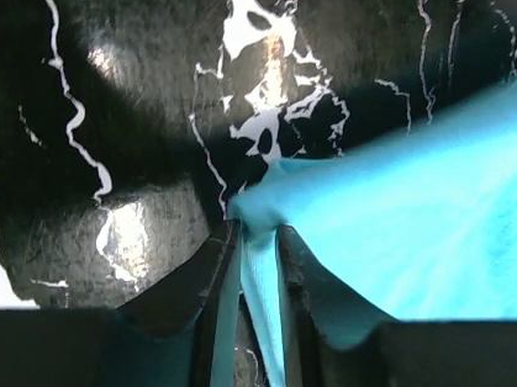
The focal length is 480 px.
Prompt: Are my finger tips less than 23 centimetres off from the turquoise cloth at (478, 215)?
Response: Yes

